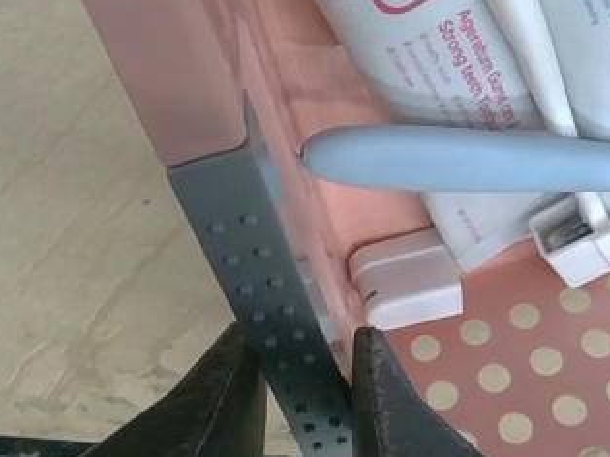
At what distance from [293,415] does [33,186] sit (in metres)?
0.103

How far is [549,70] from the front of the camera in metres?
0.166

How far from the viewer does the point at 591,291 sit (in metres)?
0.232

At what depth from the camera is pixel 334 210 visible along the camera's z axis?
0.223m

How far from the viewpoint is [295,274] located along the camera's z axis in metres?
0.117

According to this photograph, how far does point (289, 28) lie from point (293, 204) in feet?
0.238

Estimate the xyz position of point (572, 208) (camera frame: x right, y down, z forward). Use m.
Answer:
(0.069, -0.005, 0.213)

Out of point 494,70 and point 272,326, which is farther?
point 494,70

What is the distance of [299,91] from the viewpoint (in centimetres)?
19.3

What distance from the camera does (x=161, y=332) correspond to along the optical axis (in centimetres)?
24.9

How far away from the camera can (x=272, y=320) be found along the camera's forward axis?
0.122 metres

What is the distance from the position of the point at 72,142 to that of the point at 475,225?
10.2 centimetres

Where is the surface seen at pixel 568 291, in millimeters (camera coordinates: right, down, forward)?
(75, 18, 234)

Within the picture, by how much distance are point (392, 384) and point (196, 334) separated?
150mm

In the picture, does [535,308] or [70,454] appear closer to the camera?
[535,308]

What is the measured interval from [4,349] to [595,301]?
167 mm

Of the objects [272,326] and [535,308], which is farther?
[535,308]

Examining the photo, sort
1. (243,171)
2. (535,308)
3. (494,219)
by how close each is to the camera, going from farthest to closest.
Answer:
(535,308) → (494,219) → (243,171)

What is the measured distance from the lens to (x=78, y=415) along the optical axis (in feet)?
0.880

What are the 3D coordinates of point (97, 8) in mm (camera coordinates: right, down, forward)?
(-22, -23, 89)

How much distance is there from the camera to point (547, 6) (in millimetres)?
157

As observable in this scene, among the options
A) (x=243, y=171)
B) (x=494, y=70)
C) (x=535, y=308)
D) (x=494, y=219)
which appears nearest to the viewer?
(x=243, y=171)

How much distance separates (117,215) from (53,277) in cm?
2.7
